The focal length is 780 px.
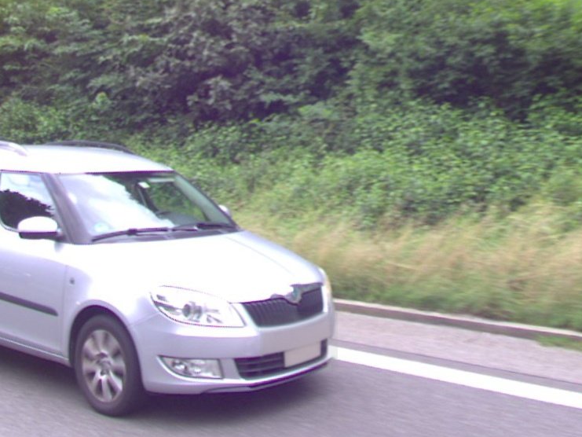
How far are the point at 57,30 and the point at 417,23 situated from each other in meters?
7.64

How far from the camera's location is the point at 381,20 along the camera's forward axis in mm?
12296

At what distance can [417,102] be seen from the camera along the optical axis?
11525 mm

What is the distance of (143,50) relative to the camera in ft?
46.7

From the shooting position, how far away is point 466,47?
36.0 feet

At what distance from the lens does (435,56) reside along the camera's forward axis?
11272mm

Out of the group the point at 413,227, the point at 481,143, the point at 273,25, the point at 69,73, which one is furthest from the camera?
the point at 69,73

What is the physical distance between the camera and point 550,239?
8.47 meters

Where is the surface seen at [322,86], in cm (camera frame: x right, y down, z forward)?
(52, -219, 1320)

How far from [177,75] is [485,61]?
543 centimetres

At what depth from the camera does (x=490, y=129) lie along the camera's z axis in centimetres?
1076

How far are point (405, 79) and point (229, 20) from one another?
11.6 ft

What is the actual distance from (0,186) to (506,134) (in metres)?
6.13

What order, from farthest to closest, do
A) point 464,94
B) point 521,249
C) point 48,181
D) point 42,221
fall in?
point 464,94
point 521,249
point 48,181
point 42,221

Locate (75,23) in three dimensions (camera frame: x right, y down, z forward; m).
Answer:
(-4.26, -3.74, 15.08)

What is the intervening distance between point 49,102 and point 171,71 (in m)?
4.62

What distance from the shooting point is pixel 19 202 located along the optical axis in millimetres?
7522

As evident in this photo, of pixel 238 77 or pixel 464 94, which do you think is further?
pixel 238 77

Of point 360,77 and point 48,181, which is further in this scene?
point 360,77

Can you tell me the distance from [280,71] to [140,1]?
14.4 feet

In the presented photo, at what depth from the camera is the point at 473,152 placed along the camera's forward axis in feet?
33.9

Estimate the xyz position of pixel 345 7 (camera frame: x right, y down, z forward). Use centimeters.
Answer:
(95, -362, 1364)

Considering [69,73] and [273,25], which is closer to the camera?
[273,25]
